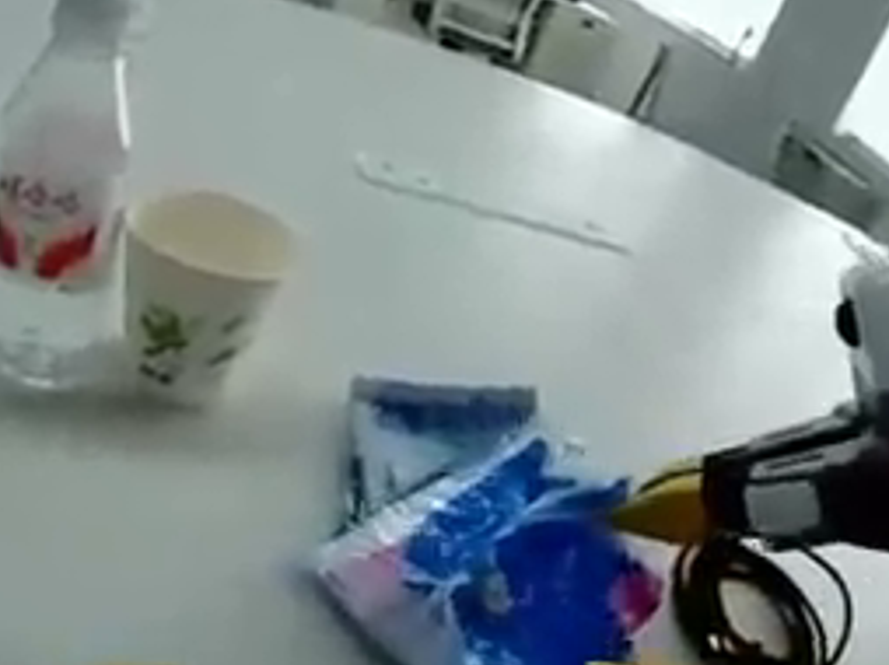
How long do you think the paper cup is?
Probably 9.1cm.
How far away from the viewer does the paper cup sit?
That's 28.2cm.
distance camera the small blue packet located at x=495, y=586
28.0cm or so.
